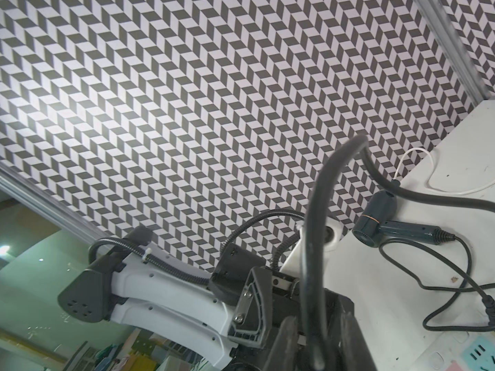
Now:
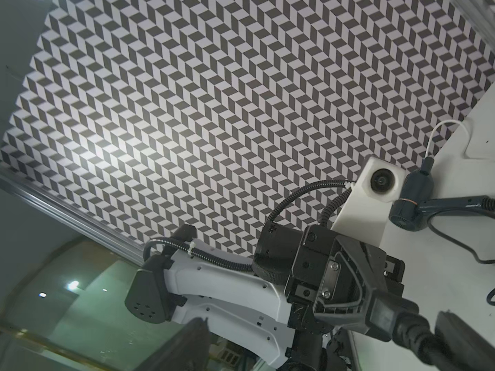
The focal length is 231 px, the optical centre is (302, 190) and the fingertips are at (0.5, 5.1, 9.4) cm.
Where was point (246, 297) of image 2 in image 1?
[194, 308]
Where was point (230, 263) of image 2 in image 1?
[186, 275]
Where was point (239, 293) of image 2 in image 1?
[188, 304]
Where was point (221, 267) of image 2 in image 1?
[175, 277]
